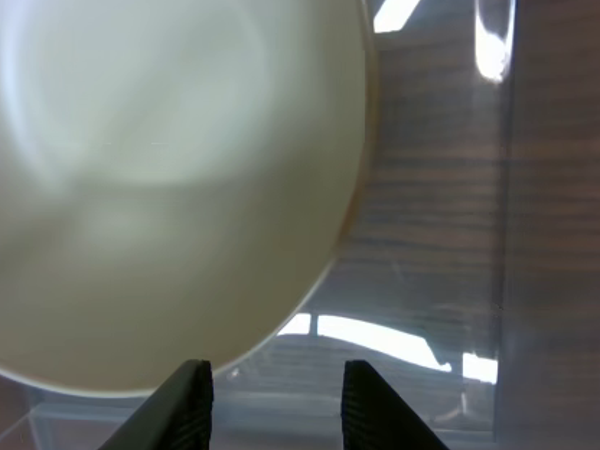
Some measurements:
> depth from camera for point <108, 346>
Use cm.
16.3cm
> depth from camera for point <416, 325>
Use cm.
20.9cm
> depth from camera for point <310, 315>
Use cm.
21.5cm
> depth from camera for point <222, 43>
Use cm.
17.2cm
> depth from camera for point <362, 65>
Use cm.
17.4cm
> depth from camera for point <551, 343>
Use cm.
20.4cm
